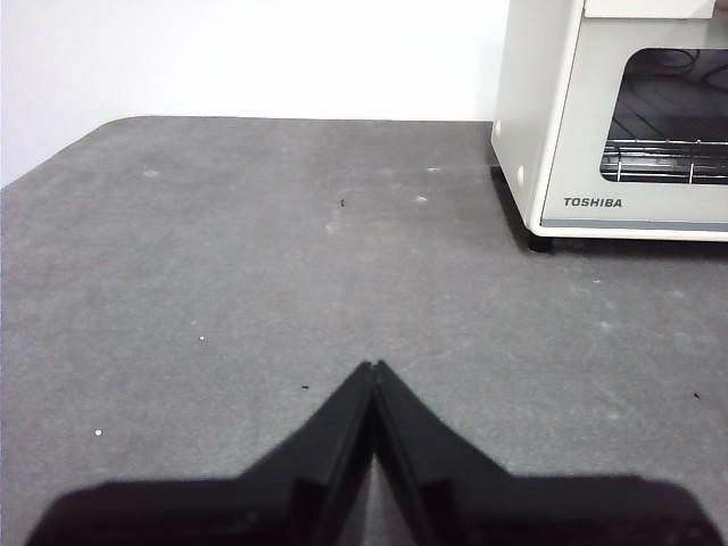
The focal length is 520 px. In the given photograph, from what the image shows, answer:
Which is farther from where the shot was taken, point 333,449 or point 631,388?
point 631,388

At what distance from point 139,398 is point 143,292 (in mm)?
104

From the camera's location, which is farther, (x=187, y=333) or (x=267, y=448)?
(x=187, y=333)

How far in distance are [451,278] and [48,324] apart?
27.3 cm

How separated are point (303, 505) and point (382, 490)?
18.5 cm

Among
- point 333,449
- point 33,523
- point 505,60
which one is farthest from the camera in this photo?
point 505,60

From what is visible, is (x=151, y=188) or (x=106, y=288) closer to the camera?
(x=106, y=288)

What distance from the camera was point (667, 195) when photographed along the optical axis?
36.4cm

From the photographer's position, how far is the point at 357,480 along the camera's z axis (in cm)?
9.9

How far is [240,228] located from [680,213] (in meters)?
0.34

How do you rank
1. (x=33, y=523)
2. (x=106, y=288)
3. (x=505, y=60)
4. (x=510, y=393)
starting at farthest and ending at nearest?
1. (x=505, y=60)
2. (x=106, y=288)
3. (x=510, y=393)
4. (x=33, y=523)

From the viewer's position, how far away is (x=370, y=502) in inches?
8.96

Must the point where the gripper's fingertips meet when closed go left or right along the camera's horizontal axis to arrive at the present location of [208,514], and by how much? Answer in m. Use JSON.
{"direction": "left", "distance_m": 0.018}

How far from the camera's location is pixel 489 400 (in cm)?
28.1

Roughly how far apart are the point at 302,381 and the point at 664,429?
0.19 metres

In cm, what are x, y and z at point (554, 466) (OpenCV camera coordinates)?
(8.6, 9.2, 24.6)

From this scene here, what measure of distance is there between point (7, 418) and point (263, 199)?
11.06 inches

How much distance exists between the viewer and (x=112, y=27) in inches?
25.72

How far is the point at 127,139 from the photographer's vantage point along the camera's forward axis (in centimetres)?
63.9

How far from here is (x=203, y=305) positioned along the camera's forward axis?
0.35 meters

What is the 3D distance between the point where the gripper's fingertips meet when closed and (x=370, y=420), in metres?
0.01

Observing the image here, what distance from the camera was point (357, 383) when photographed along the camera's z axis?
11.5cm

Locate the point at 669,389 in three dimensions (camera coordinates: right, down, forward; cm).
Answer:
(16.5, 6.5, 28.9)

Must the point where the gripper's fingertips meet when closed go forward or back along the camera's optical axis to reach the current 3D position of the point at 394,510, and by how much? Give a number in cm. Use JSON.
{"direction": "back", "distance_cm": 1.8}

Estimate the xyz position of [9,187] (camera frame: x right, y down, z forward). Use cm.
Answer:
(-36.3, -8.7, 51.8)

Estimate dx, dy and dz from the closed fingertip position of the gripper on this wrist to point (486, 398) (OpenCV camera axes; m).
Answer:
(0.061, 0.039, 0.159)

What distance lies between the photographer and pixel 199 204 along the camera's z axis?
484mm
